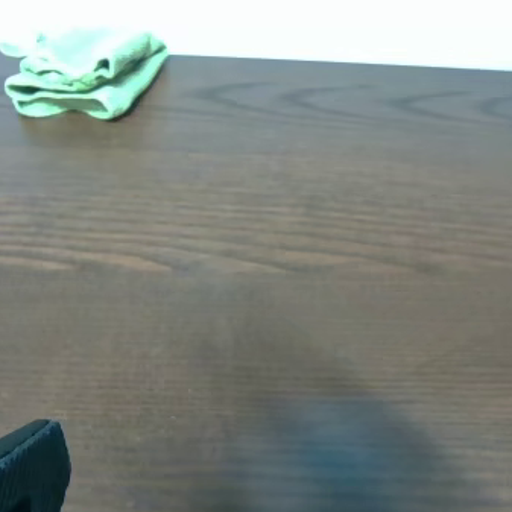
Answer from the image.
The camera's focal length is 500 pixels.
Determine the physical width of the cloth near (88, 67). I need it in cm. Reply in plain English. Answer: It's about 12.5 cm across.
